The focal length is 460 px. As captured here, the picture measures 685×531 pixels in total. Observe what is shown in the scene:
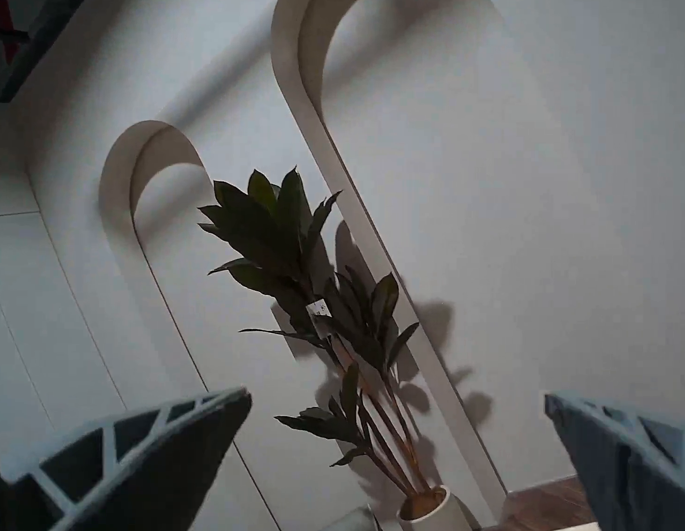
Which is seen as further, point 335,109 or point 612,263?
point 335,109

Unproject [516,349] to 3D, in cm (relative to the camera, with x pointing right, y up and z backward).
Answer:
(64.1, -31.6, -162.0)

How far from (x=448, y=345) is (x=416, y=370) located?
0.202 meters

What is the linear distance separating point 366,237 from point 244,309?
2.635 ft

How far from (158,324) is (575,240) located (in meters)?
2.015

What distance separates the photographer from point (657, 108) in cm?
112.6

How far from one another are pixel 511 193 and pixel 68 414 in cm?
232.9

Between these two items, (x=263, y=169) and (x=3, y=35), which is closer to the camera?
(x=263, y=169)

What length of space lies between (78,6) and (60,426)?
7.094ft

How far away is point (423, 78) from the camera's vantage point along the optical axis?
5.398 ft

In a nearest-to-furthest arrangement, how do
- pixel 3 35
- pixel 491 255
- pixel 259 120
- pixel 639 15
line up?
pixel 639 15
pixel 491 255
pixel 259 120
pixel 3 35

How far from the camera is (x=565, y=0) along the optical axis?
1202mm

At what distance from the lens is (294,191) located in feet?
5.018

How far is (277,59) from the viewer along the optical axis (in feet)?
5.758

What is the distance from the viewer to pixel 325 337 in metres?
1.589

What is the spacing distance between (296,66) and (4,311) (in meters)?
1.870

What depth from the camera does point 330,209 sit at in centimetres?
152.7

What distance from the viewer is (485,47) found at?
151.7 centimetres

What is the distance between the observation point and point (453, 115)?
1613 millimetres

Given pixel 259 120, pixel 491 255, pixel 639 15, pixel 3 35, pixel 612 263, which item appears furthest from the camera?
pixel 3 35

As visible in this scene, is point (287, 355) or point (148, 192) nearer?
point (287, 355)

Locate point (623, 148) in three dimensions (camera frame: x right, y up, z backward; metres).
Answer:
(0.799, 0.340, -1.188)

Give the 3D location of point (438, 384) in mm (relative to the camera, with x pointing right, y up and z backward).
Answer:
(354, -453, -1677)
